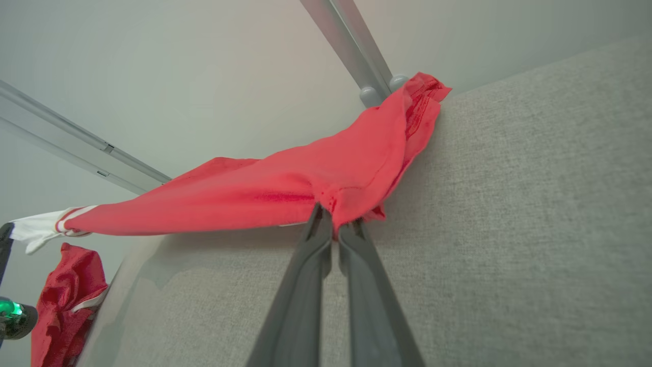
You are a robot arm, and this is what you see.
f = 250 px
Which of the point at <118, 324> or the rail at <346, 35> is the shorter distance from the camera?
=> The point at <118, 324> sits closer.
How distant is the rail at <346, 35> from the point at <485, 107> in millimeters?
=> Roughly 343 mm in a straight line.
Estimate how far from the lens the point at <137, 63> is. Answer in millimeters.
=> 616 mm.
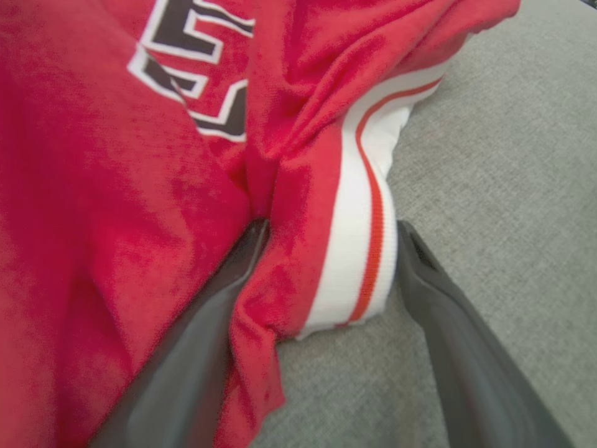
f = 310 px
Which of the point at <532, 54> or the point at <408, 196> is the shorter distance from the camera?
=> The point at <408, 196> sits closer.
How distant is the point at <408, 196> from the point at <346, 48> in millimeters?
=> Roughly 53 mm in a straight line.
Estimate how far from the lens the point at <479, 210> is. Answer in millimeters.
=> 104 mm.
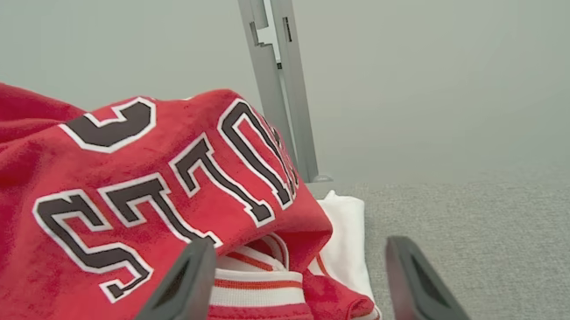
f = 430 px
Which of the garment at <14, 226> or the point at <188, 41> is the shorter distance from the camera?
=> The garment at <14, 226> sits closer.
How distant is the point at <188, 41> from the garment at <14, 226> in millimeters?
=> Roughly 587 mm in a straight line.
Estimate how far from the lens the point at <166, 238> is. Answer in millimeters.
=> 200 mm.
